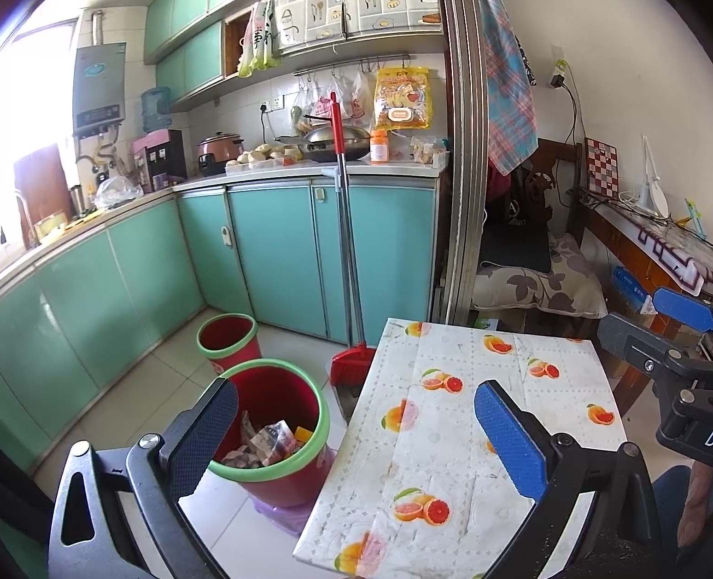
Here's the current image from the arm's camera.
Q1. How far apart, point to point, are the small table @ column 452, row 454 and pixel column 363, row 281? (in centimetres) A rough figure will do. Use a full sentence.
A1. As the crow flies, the small table @ column 452, row 454 to pixel column 363, row 281 is 72 centimetres.

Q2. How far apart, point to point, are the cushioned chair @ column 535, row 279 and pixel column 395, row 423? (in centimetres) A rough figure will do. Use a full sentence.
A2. As the crow flies, the cushioned chair @ column 535, row 279 to pixel column 395, row 423 is 64 centimetres.

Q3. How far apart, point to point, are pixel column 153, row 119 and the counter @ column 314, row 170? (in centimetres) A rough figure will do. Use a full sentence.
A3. As the crow flies, pixel column 153, row 119 to the counter @ column 314, row 170 is 130 centimetres.

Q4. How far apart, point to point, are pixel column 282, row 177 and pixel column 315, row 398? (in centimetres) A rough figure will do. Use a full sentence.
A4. As the crow flies, pixel column 282, row 177 to pixel column 315, row 398 is 78 centimetres.

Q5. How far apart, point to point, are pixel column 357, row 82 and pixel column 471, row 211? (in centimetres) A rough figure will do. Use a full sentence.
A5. As the crow flies, pixel column 357, row 82 to pixel column 471, row 211 is 100 centimetres.

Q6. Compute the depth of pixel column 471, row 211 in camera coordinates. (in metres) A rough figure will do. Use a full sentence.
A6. Looking through the camera, pixel column 471, row 211 is about 0.54 metres away.

